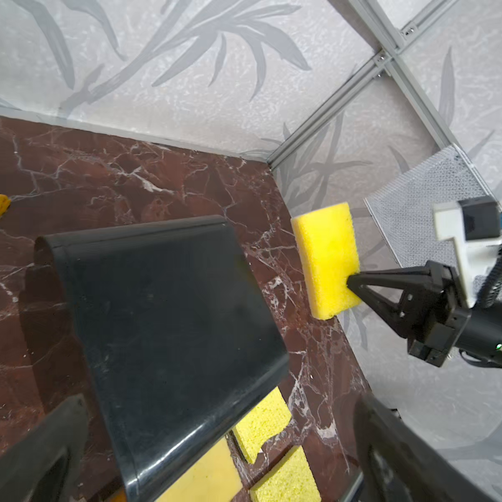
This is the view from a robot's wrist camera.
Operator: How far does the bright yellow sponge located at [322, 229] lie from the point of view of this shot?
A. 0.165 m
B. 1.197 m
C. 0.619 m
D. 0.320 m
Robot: D.
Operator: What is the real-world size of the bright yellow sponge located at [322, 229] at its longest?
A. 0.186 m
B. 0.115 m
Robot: B.
